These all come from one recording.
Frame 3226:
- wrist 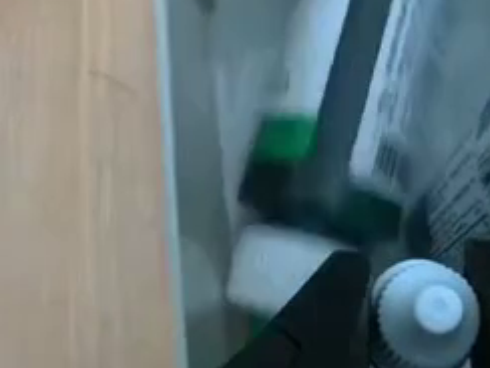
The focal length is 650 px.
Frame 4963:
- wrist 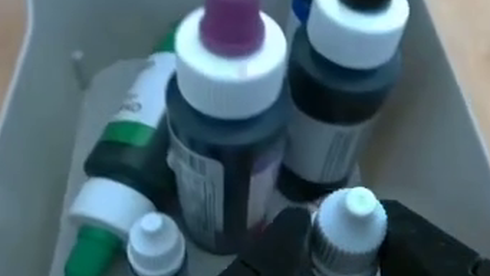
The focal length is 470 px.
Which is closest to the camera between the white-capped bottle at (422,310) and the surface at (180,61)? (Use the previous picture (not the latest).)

The white-capped bottle at (422,310)

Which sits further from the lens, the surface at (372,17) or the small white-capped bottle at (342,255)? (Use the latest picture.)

The surface at (372,17)

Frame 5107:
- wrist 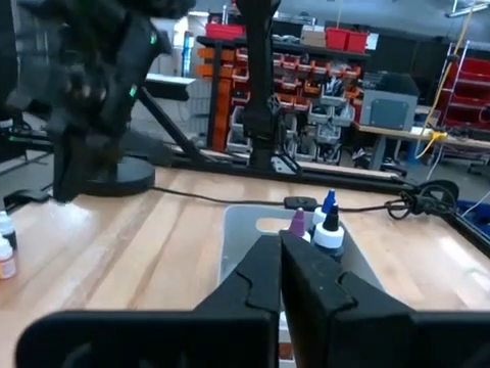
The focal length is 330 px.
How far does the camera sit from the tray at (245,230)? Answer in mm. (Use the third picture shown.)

397 millimeters

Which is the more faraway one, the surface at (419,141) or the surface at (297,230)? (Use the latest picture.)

The surface at (419,141)

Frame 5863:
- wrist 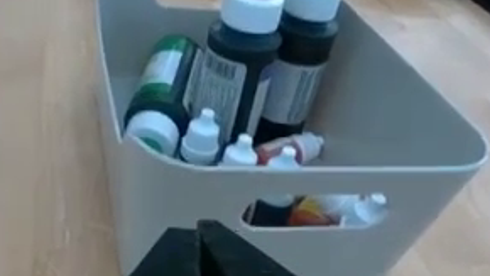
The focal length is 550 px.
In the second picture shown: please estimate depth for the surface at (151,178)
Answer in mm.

166 millimeters

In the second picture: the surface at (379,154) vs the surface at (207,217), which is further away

The surface at (379,154)

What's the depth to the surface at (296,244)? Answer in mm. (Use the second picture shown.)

80 millimeters

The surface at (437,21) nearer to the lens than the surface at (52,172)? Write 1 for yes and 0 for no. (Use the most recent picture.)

0

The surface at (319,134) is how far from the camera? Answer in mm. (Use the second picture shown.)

153 millimeters

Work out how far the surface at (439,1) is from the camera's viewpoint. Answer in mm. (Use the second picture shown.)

292 millimeters

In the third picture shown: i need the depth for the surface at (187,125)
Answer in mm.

2780 millimeters

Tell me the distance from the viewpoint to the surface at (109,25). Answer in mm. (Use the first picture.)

173 millimeters

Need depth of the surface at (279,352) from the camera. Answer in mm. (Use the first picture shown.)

69 millimeters

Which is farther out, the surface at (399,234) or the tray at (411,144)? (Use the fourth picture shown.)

The tray at (411,144)

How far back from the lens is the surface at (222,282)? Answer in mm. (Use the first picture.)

124 millimeters

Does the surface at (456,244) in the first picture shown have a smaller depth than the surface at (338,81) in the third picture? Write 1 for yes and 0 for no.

1

